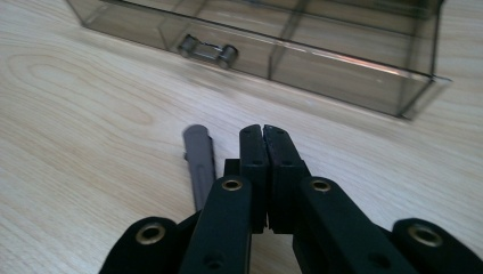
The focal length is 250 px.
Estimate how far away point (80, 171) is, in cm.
12.2
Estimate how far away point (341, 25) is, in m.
0.168
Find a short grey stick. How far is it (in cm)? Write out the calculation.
Location: (199, 163)
Edges: (189, 168), (214, 165)
Size in pixels = sqrt((214 - 189)^2 + (168 - 165)^2) = 25 px
Physical size: about 1.1 cm
Distance from the camera = focal length * physical size / size in pixels = 250 * 1.1 / 25 = 11.0 cm
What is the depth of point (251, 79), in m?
0.148
